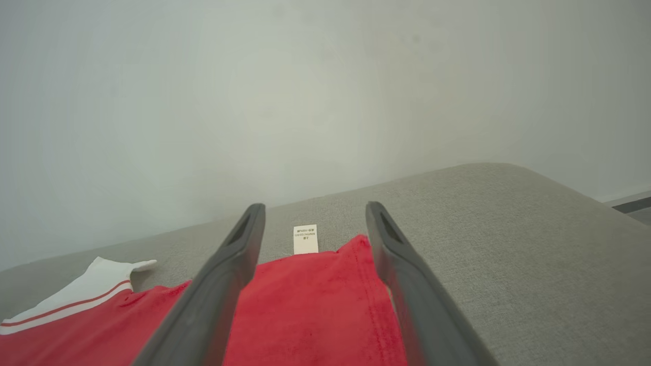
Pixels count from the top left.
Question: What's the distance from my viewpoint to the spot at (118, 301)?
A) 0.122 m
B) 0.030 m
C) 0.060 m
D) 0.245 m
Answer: D

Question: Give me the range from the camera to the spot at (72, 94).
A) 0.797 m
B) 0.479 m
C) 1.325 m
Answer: B

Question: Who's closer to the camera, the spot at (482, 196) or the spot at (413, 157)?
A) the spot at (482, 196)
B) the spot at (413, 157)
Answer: A

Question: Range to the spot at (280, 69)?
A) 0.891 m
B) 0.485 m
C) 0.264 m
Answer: B

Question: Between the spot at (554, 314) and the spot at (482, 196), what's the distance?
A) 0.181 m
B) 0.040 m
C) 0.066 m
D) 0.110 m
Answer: A

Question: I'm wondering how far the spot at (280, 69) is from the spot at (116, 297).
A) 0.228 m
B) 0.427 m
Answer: B

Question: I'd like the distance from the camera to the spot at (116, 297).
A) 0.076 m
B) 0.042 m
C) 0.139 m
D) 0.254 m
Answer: D

